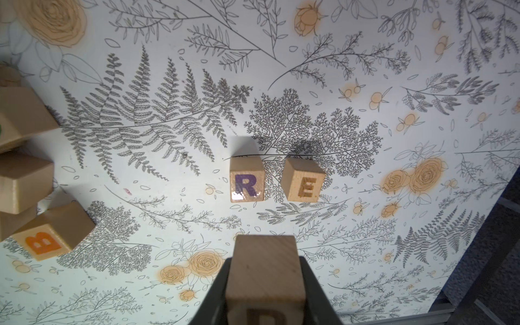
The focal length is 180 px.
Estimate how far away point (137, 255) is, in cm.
19.6
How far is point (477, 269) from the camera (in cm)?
31.5
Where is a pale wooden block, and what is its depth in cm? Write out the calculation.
Position in the image: (246, 167)
Opposite edges: (229, 179), (264, 178)
Size in the image = sqrt((264 - 229)^2 + (179 - 178)^2) = 35 px
Real size ≈ 2.9 cm
Depth = focal length * real size / size in the image = 180 * 2.9 / 35 = 14.9 cm
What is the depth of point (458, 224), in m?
0.26
